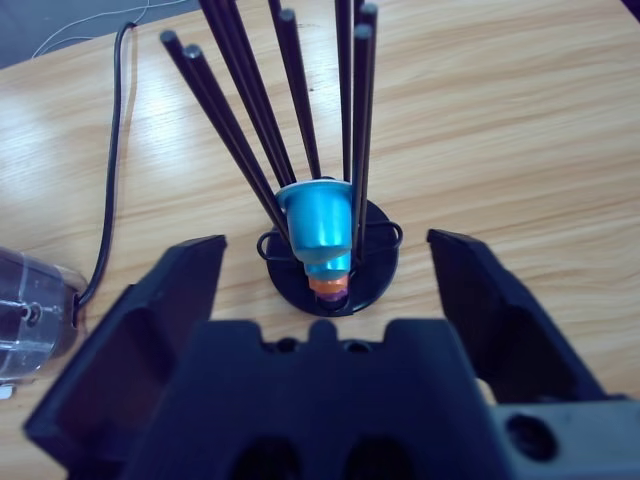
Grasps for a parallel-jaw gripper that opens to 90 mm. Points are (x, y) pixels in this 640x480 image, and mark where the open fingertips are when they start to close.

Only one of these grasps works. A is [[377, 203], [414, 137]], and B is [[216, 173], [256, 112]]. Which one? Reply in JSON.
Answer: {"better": "B", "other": "misses"}

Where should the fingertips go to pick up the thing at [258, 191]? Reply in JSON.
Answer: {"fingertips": [[209, 177], [253, 104]]}

